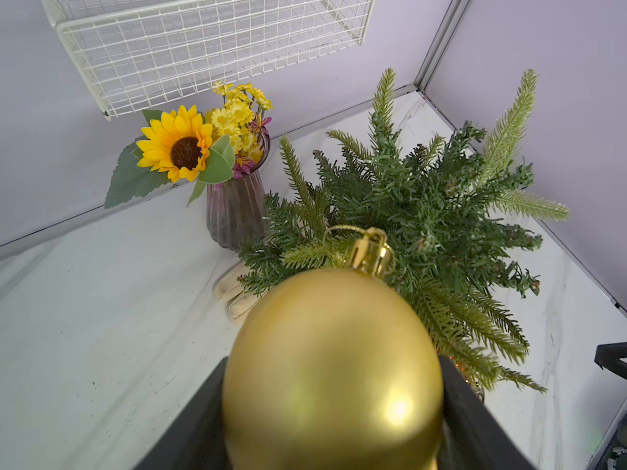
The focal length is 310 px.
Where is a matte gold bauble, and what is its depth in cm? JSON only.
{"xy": [332, 375], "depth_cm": 6.4}
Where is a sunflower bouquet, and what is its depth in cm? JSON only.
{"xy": [188, 145], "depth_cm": 33.0}
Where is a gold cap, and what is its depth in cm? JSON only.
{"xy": [369, 253], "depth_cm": 9.0}
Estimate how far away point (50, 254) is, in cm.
47.2
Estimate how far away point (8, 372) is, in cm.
39.7
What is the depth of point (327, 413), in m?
0.062
